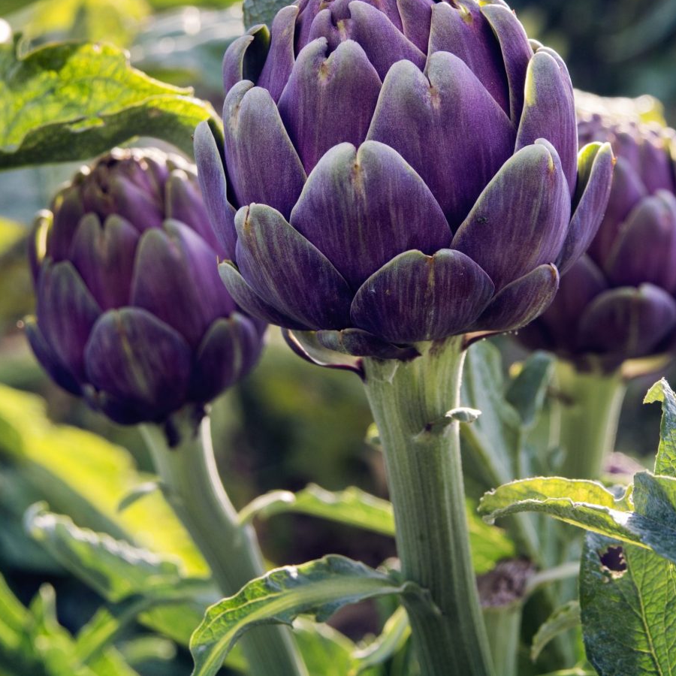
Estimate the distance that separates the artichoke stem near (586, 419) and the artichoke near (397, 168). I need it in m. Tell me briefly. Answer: Estimated: 0.194 metres.
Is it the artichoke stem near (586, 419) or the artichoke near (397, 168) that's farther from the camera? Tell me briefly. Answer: The farther one is the artichoke stem.
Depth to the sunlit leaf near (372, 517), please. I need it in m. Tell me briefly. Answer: It's roughly 0.529 metres from the lens.
